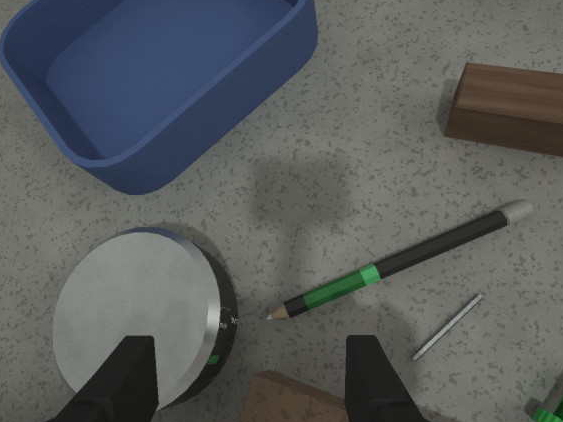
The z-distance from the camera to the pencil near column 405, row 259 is 0.181m.
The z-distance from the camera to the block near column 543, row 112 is 0.171m.
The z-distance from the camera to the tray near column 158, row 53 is 0.263m.
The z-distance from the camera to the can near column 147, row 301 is 0.169m.
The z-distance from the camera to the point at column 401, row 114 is 0.215m.
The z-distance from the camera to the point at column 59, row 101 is 0.266m.
